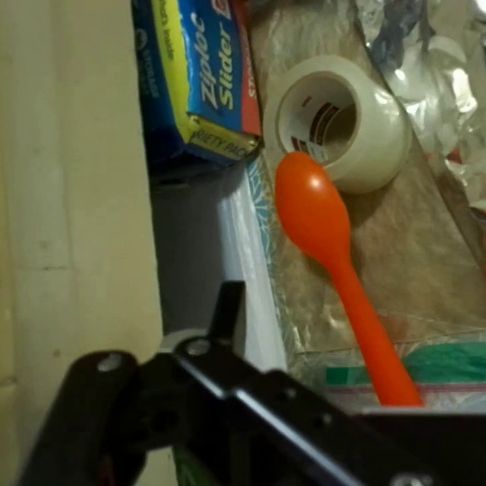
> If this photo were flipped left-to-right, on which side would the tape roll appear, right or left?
left
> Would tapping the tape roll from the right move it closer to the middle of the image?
yes
